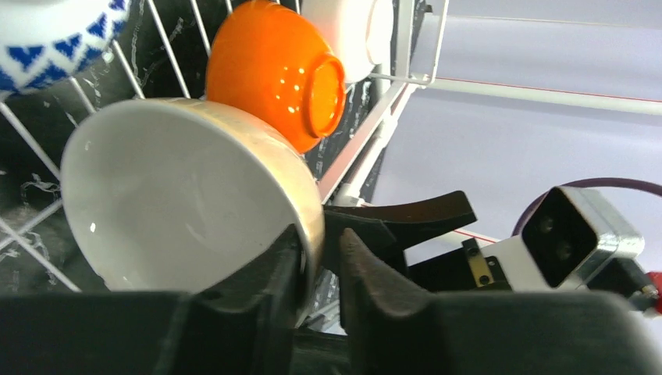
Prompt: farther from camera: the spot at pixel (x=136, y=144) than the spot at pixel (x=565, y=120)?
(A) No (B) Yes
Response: (A)

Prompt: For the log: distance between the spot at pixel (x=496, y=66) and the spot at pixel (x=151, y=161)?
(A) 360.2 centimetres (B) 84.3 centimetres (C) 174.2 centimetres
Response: (B)

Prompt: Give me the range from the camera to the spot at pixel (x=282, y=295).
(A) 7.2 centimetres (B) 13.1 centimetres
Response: (A)

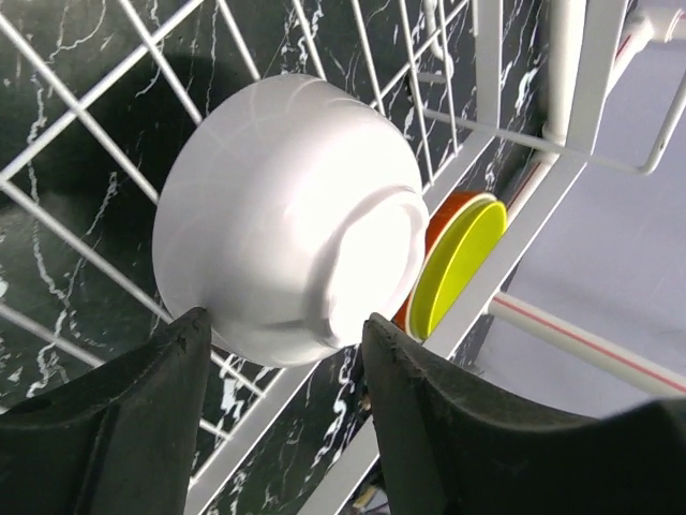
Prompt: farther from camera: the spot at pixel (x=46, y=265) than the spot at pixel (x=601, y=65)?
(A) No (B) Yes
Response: (A)

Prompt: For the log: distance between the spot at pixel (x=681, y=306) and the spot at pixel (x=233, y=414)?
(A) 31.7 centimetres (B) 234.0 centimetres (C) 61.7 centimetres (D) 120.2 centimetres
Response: (C)

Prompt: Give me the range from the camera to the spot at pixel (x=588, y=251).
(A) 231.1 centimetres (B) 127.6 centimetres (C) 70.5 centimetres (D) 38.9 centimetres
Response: (C)

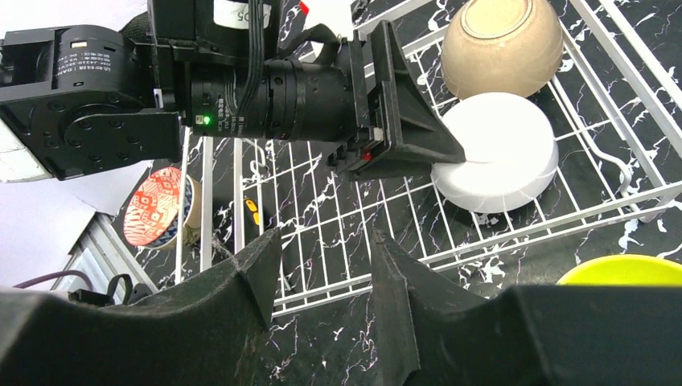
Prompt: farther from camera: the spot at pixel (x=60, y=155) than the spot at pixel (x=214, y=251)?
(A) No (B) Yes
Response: (A)

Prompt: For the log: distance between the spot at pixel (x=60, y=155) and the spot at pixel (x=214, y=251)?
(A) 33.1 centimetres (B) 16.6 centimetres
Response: (A)

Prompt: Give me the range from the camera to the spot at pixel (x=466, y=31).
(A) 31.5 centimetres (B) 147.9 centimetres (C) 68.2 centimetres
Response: (A)

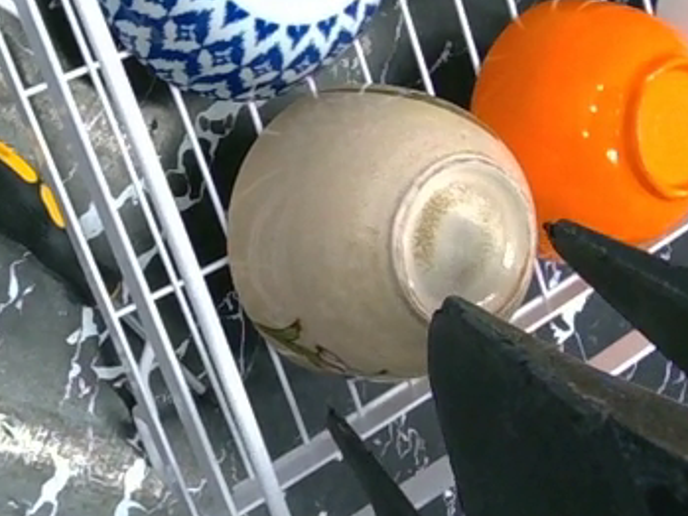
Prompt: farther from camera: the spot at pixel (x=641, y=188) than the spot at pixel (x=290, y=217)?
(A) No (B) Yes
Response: (B)

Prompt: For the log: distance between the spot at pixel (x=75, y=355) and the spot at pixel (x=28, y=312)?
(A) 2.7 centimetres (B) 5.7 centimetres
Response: (A)

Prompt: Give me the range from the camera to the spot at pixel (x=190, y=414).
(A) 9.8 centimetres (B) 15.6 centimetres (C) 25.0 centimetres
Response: (C)

